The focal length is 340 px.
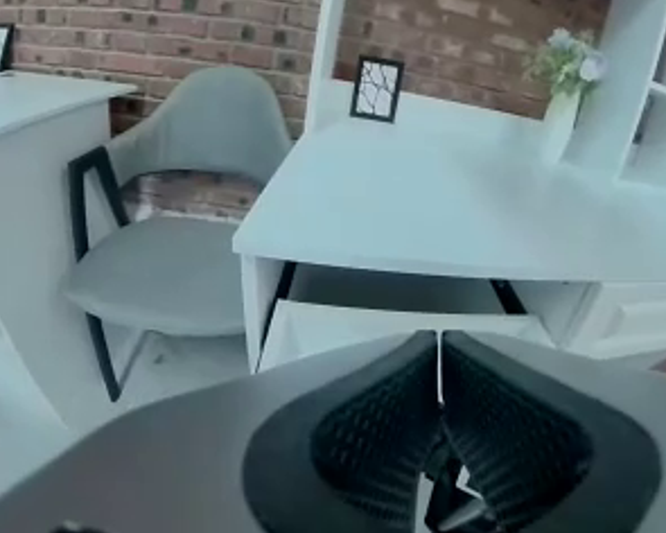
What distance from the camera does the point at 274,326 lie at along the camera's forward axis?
15.51 inches

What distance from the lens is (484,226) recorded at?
37.1 centimetres

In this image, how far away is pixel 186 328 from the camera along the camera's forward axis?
0.641 metres

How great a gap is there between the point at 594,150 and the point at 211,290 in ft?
3.053

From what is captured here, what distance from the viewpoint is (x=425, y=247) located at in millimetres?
327

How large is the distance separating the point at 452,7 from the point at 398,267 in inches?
28.81

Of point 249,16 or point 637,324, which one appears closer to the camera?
point 637,324

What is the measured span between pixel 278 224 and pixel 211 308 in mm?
401

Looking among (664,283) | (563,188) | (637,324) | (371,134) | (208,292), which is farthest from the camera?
(208,292)

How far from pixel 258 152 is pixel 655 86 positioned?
3.133 ft

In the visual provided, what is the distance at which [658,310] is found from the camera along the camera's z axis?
0.342 meters

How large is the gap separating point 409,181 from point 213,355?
759 millimetres

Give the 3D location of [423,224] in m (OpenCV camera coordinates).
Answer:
(0.097, -0.044, 0.363)

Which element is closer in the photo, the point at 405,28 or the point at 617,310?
the point at 617,310

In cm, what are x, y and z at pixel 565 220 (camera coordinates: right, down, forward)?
(32.6, -5.2, 41.1)

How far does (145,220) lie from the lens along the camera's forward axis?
0.862m

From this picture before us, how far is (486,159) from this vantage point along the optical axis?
0.602m

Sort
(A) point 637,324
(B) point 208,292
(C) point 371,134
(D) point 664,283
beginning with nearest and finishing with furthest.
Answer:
(D) point 664,283 < (A) point 637,324 < (C) point 371,134 < (B) point 208,292

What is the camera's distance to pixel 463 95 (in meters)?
0.767

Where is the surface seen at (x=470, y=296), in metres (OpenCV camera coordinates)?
(0.220, 0.057, 0.538)

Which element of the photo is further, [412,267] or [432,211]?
[432,211]

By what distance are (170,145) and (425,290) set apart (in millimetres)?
714

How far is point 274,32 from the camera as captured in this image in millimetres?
724
